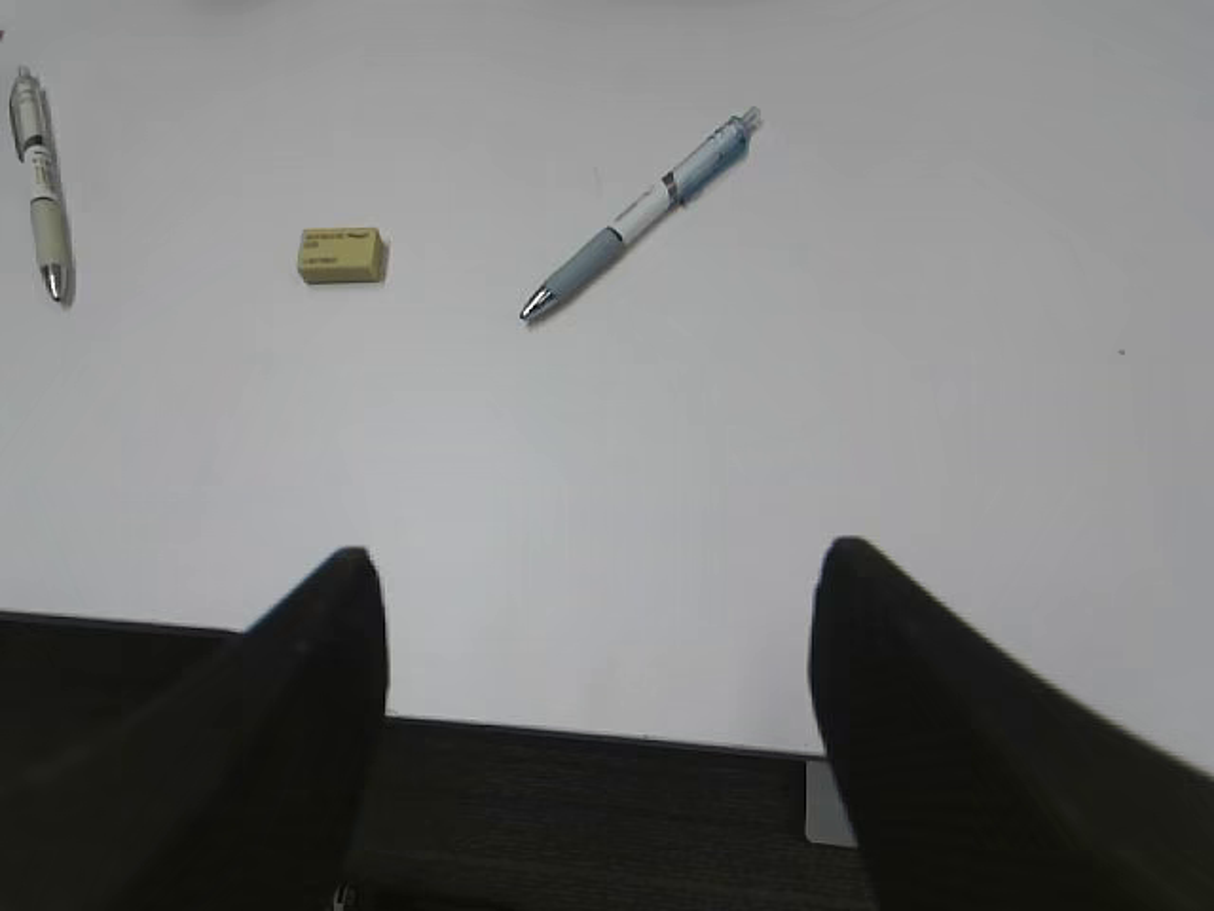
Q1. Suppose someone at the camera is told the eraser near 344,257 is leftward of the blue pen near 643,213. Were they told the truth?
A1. yes

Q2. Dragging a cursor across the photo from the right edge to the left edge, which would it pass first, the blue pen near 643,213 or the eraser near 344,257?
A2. the blue pen

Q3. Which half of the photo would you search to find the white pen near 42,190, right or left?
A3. left

